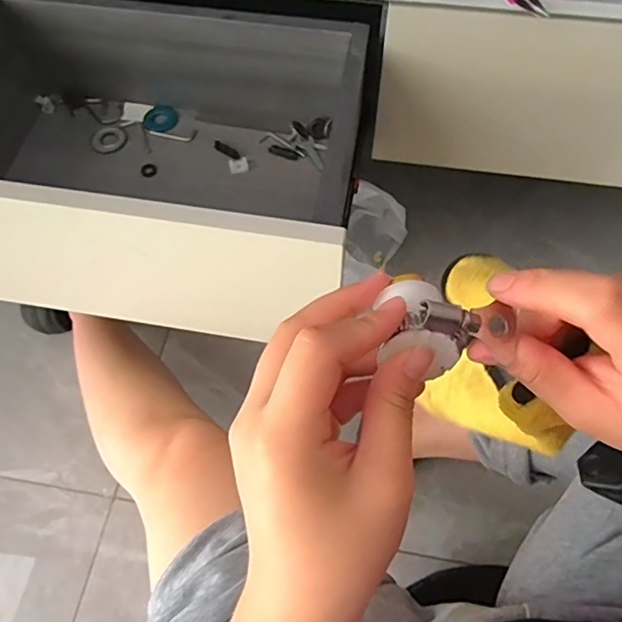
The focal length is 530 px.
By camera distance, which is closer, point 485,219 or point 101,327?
point 101,327

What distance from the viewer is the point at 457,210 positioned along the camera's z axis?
0.958 meters

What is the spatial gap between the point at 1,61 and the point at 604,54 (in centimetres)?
70.0

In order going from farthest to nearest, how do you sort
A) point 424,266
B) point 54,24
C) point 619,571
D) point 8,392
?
1. point 424,266
2. point 8,392
3. point 54,24
4. point 619,571

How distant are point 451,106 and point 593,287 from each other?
20.33 inches

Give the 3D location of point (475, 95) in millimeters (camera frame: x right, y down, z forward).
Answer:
(190, -248, 611)

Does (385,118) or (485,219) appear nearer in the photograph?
(385,118)

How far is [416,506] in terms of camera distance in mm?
730

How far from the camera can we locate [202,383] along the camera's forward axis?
0.818 meters

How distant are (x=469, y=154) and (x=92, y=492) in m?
0.693

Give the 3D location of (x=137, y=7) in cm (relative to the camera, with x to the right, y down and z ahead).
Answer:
(-19.5, -34.1, 59.4)

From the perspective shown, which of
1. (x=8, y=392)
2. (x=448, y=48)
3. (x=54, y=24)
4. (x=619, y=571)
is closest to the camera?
(x=619, y=571)

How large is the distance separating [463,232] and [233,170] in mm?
479

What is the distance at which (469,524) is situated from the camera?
0.727m

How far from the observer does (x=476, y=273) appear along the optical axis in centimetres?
36.9

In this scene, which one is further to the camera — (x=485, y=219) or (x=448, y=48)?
(x=485, y=219)

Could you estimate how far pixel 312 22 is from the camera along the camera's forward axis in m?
0.583

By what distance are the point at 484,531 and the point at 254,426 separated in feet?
2.131

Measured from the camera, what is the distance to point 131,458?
57.5cm

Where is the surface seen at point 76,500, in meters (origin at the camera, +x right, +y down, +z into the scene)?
(-0.327, 0.265, 0.740)

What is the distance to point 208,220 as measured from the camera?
1.380 ft

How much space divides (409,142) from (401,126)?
1.10 inches

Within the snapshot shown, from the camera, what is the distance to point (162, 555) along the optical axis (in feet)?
1.587
